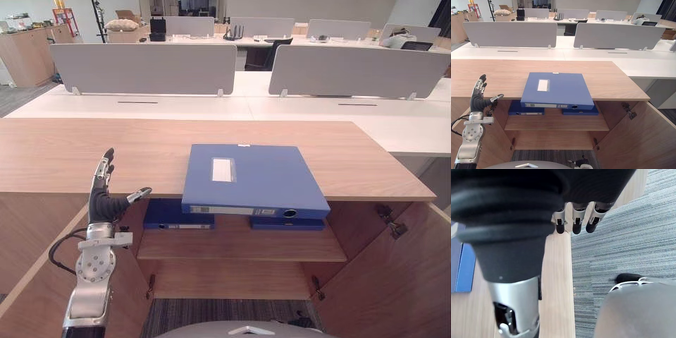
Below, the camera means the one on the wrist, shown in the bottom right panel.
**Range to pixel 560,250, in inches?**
Roughly 28 inches from the viewpoint.

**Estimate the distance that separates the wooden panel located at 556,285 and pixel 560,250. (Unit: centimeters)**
I'd say 22 centimeters.

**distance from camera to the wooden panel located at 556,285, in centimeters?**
Roughly 66 centimeters from the viewpoint.

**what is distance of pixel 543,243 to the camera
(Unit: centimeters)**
Looks like 7 centimeters.

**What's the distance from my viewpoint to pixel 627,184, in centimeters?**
About 47 centimeters from the camera.

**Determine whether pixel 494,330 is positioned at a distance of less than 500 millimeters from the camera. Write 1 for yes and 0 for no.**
1

